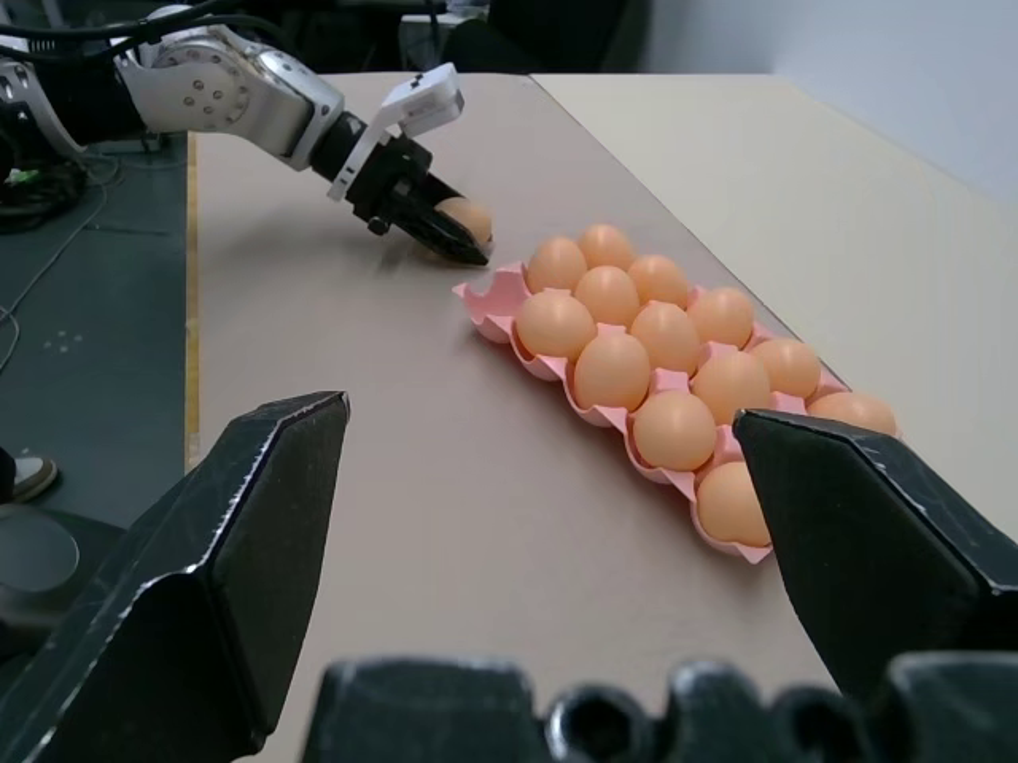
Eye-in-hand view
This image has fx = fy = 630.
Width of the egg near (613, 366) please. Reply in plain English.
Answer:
The egg near (613, 366): about 3.9 centimetres.
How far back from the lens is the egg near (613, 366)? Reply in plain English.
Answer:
It's roughly 32.1 centimetres from the lens.
